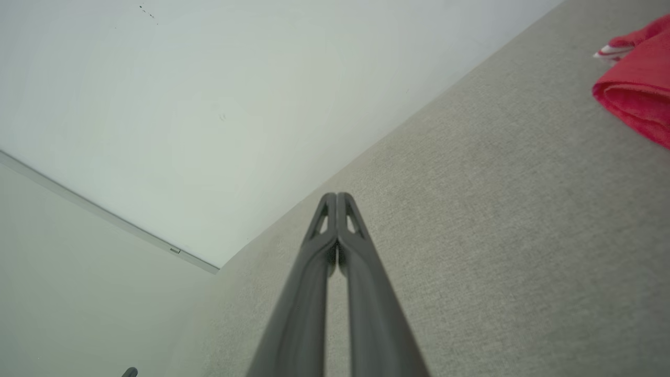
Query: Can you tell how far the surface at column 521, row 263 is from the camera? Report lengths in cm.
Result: That's 17.3 cm.
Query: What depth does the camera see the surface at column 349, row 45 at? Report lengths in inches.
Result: Roughly 21.3 in.
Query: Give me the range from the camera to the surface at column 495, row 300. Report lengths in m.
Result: I'd say 0.172 m.
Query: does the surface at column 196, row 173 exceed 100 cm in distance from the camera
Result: No.
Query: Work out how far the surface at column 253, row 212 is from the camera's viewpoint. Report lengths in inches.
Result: The depth is 34.1 in.
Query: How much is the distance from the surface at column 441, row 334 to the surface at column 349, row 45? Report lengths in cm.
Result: Just about 54.4 cm.
